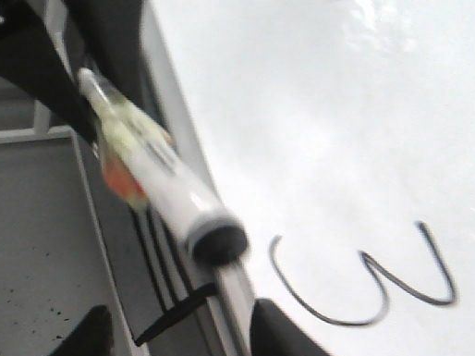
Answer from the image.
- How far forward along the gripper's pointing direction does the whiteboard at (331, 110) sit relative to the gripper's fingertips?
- 191 millimeters
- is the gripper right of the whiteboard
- no
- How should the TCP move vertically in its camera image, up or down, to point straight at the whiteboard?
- up
